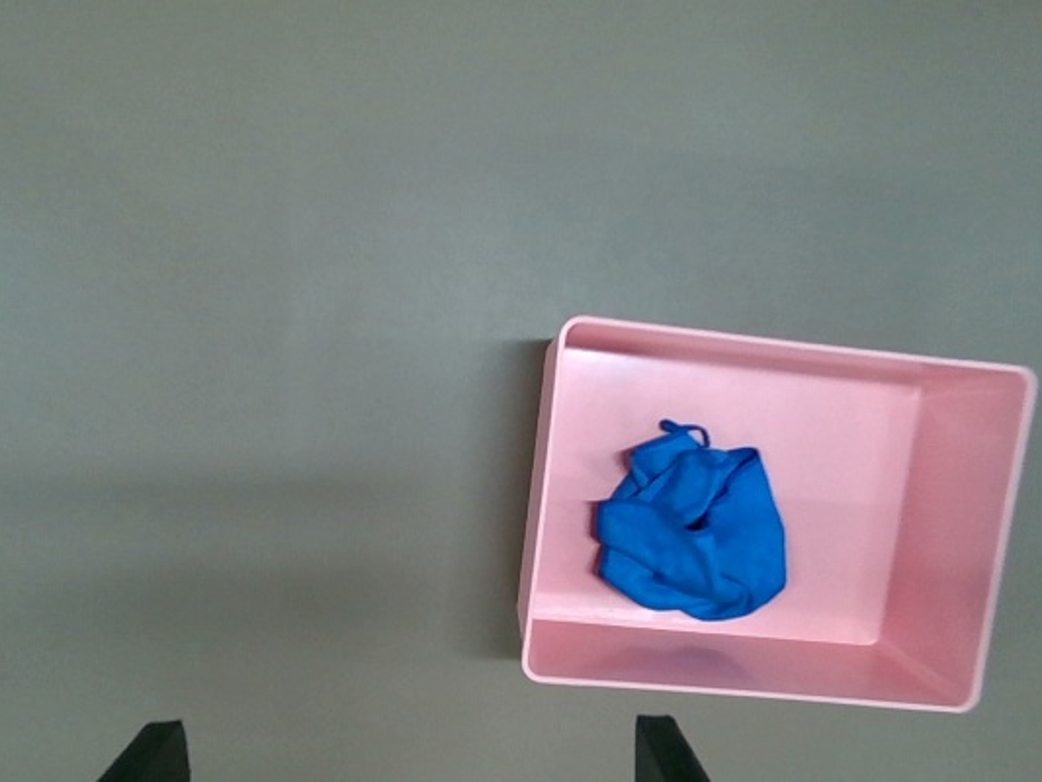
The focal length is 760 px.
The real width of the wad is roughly 145 mm.
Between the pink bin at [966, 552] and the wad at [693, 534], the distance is 191 mm.
